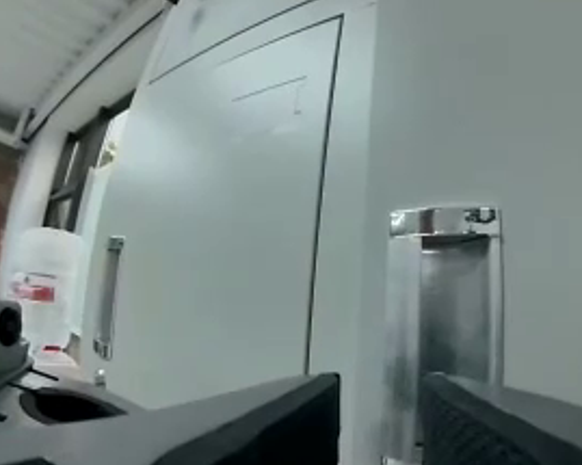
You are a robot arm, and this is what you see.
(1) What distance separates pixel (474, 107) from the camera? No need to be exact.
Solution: 5 inches
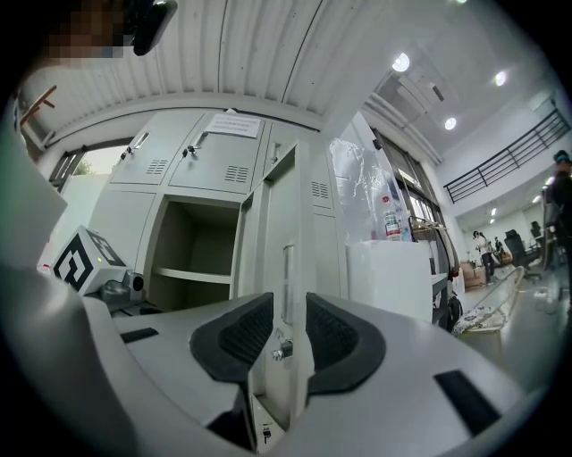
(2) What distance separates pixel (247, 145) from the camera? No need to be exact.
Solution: 18 inches
